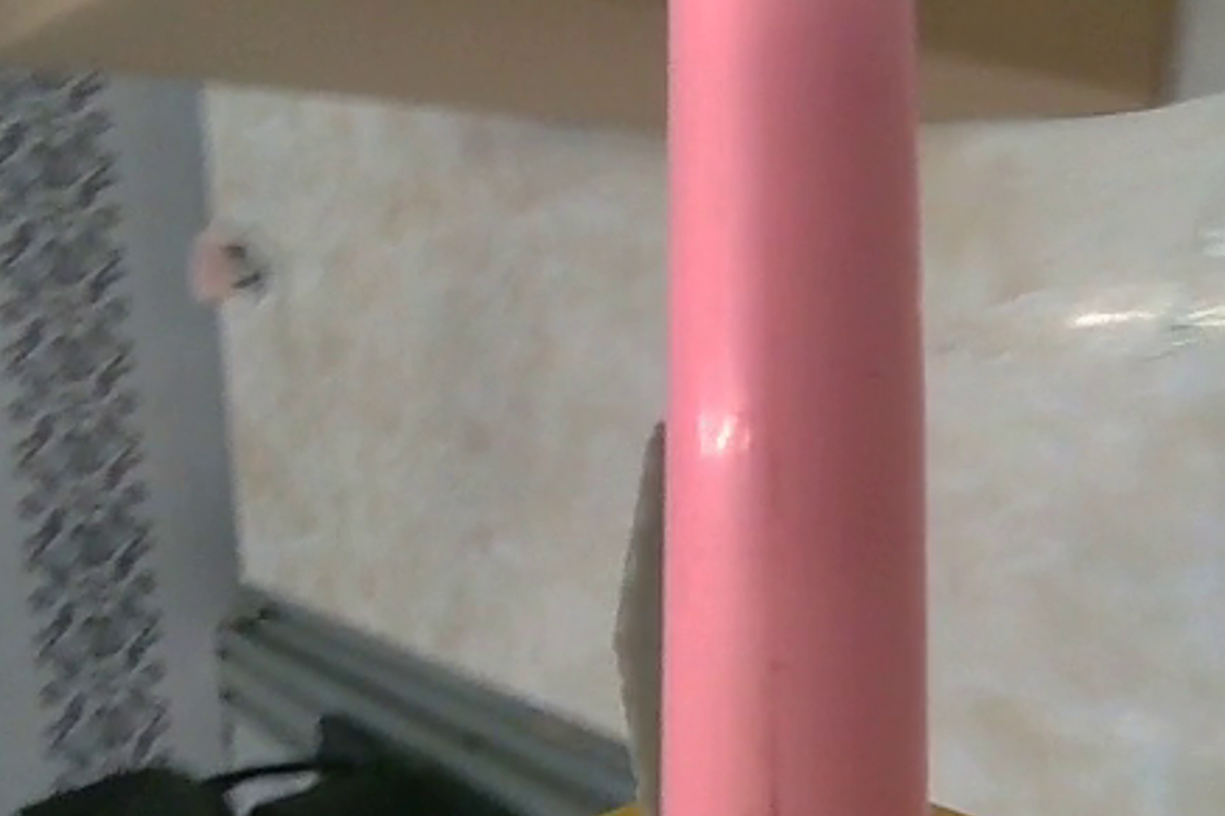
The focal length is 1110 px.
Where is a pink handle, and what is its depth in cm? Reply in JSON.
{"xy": [797, 797], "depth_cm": 5.2}
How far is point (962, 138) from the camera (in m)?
0.239
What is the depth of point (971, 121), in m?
0.236
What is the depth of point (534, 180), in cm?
37.6
